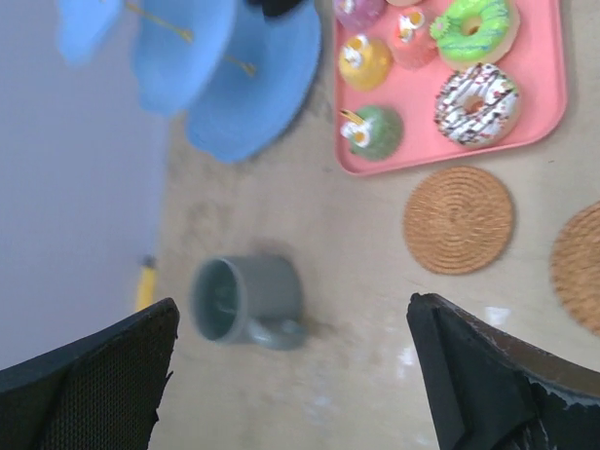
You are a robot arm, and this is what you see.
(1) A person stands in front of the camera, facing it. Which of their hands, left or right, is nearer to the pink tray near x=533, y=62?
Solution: Left
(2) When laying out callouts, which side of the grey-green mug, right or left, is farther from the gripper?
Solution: Left
